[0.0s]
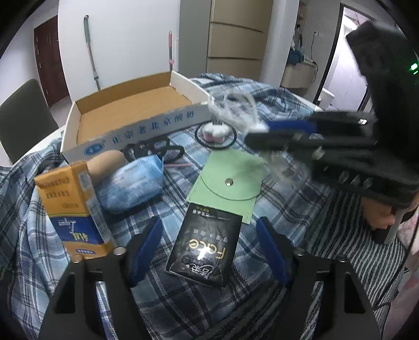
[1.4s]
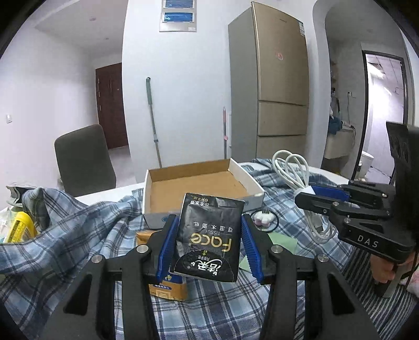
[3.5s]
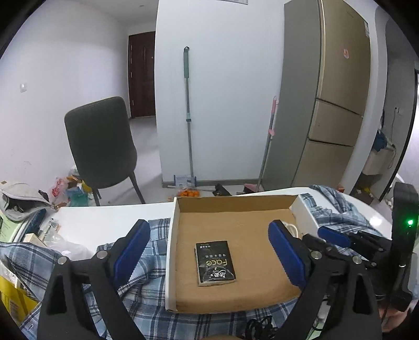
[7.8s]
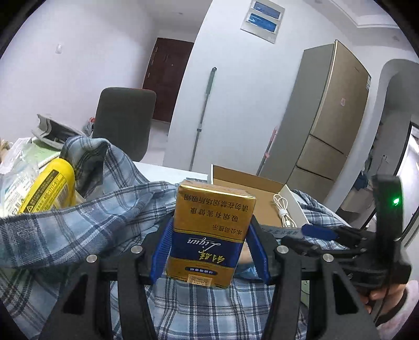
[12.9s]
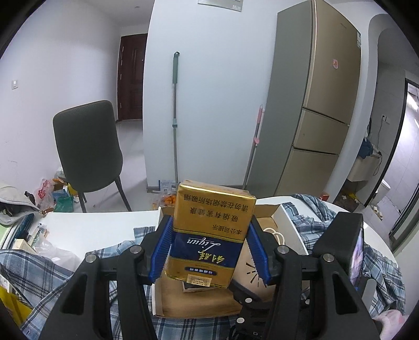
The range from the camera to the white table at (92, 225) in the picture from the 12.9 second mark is 25.6 cm.
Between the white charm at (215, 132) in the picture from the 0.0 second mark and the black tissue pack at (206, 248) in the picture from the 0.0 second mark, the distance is 14.3 cm.
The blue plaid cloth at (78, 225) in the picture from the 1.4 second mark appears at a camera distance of 19.3 cm.
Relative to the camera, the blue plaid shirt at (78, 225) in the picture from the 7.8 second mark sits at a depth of 10.9 cm.
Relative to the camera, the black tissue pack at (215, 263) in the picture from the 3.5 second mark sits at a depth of 19.6 cm.
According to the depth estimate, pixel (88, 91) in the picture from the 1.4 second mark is 240.5 cm from the camera.
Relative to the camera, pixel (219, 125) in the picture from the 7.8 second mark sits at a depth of 134.2 cm.
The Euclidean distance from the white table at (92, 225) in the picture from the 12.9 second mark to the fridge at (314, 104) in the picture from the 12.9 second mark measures 107.5 cm.
